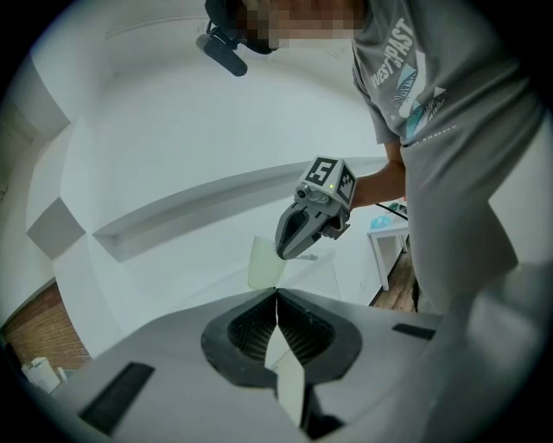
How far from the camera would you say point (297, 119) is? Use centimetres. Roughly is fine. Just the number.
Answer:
78
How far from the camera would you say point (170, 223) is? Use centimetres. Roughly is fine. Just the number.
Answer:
55
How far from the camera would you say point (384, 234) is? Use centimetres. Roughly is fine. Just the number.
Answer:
94
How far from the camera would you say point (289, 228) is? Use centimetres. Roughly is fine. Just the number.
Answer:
25
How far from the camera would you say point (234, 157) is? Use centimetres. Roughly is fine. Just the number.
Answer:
57
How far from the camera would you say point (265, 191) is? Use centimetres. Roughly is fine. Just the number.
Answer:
77
